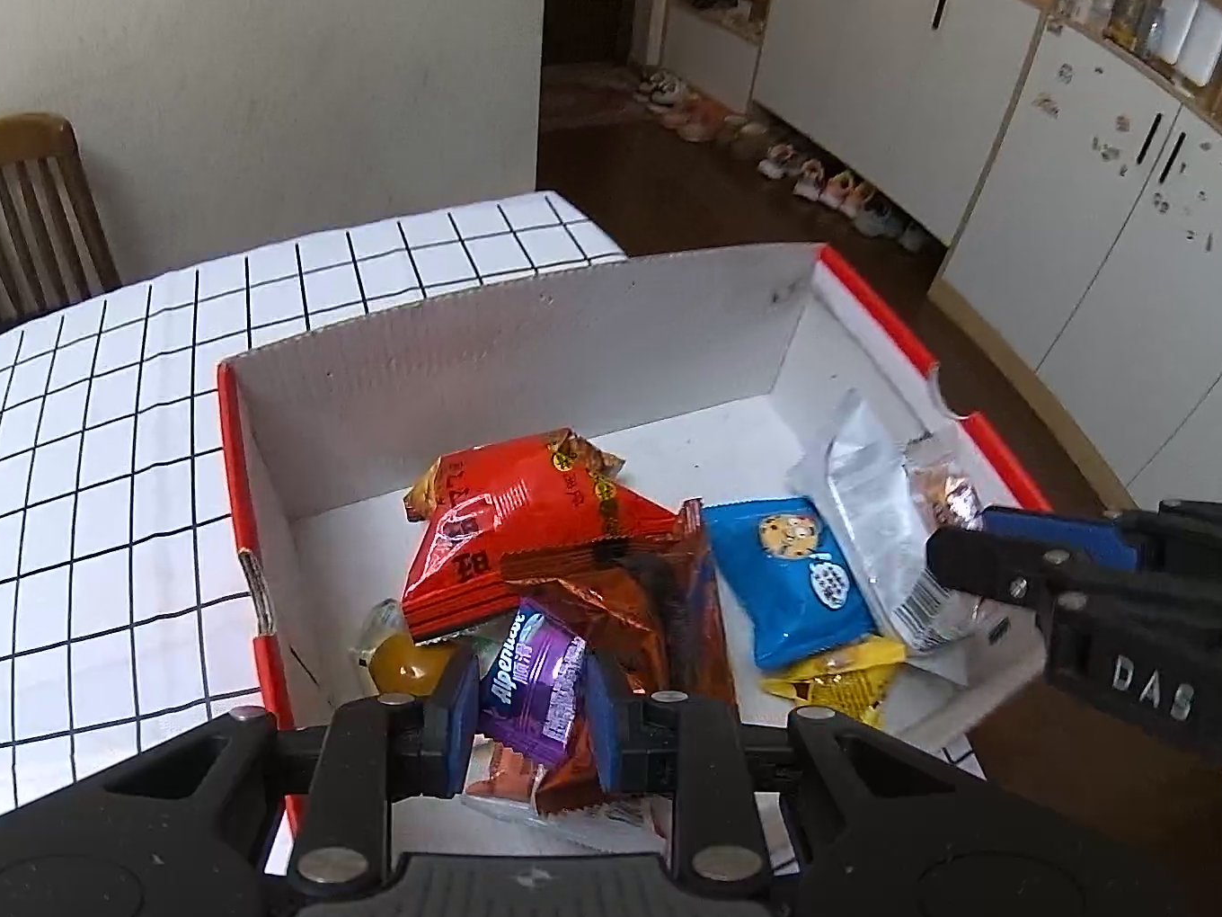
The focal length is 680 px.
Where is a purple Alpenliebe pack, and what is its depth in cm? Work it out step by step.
Location: (530, 687)
Edges: (518, 751), (546, 615)
Span in pixels = √((546 − 518)² + (751 − 615)²) = 139 px
True span ≈ 2.9 cm
Depth = focal length × true span ÷ span in pixels = 680 × 2.9 ÷ 139 = 14.2 cm
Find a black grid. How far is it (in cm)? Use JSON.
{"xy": [36, 602], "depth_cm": 26.7}
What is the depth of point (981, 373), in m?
1.437
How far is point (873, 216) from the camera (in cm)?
171.5
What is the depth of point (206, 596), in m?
0.277
